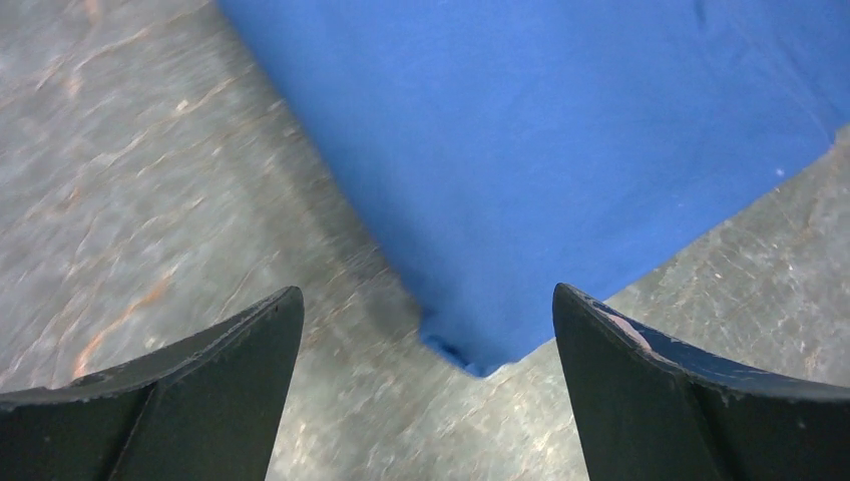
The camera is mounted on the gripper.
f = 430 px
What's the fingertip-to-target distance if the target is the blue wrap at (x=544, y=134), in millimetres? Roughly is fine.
186

